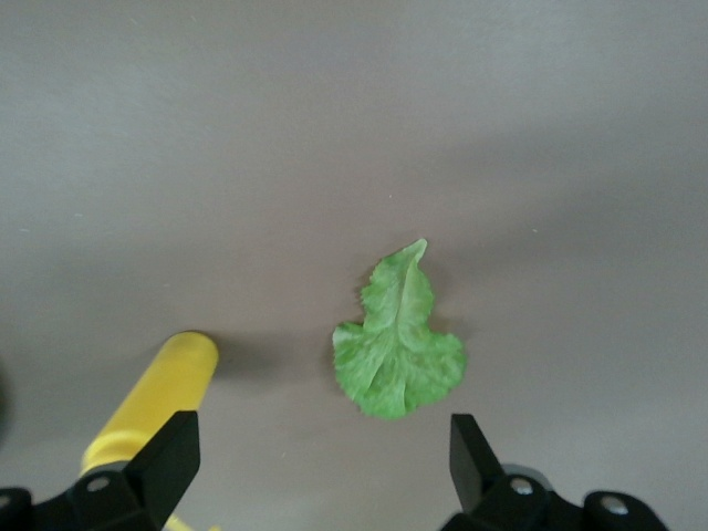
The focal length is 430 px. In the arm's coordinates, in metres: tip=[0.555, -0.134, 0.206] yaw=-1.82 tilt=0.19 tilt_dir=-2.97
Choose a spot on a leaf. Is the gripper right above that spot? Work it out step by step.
Leaf: pixel (394, 365)
Going straight down, the gripper lands at: (322, 269)
Error right in the picture ≈ 0.061 m
Error up in the picture ≈ -0.091 m
Picture right, in the arm's axes = (cos(yaw), sin(yaw)) = (cos(-1.82), sin(-1.82)) = (-0.247, -0.969)
Picture up, in the arm's axes = (-sin(yaw), cos(yaw)) = (0.969, -0.247)
Move = error right · picture right + error up · picture up = 0.061 · (-0.247, -0.969) + (-0.091) · (0.969, -0.247) = (-0.103, -0.037) m
Target = tip + move = (0.555, -0.134) + (-0.103, -0.037) = (0.452, -0.171) m
Length of the move = √((-0.103)² + (-0.037)²) = 0.109 m
Lined up (within 0.02 m)? 0.109 ≥ 0.02, so no
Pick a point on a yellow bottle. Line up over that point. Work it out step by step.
Yellow bottle: pixel (173, 386)
Going straight down, the gripper lands at: (322, 269)
Error right in the picture ≈ -0.105 m
Error up in the picture ≈ -0.058 m
Picture right, in the arm's axes = (cos(yaw), sin(yaw)) = (cos(-1.82), sin(-1.82)) = (-0.247, -0.969)
Picture up, in the arm's axes = (-sin(yaw), cos(yaw)) = (0.969, -0.247)
Move = error right · picture right + error up · picture up = -0.105 · (-0.247, -0.969) + (-0.058) · (0.969, -0.247) = (-0.030, 0.116) m
Target = tip + move = (0.555, -0.134) + (-0.030, 0.116) = (0.525, -0.018) m
Length of the move = √((-0.030)² + 0.116²) = 0.120 m
Already lined up (within 0.02 m)? 0.120 ≥ 0.02, so no
